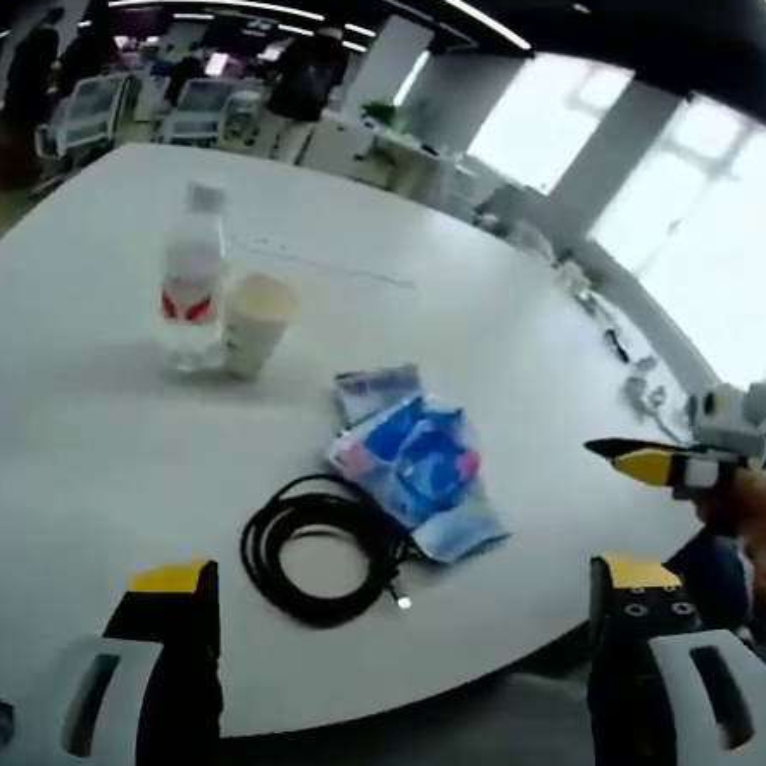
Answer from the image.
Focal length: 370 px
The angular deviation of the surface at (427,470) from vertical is 78 degrees.
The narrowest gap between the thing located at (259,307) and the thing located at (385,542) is 4.3 inches.
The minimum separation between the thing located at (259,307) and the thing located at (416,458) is 3.7 inches.
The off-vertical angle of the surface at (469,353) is 90 degrees.
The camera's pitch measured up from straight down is 51 degrees.
